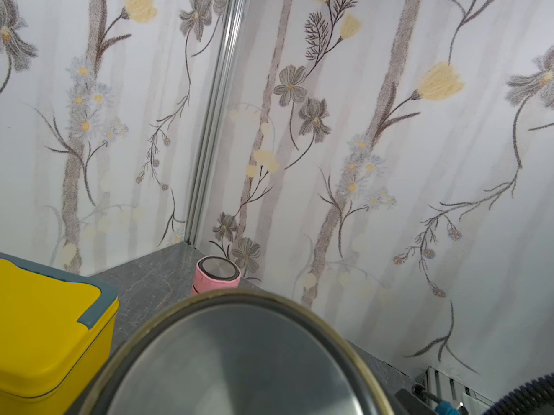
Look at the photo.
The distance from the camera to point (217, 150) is 844 mm.
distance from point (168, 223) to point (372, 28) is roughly 709 mm
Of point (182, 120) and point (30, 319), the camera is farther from point (182, 120).
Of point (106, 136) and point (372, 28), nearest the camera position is point (106, 136).
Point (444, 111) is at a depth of 647 mm.
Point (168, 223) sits 818 mm from the camera.
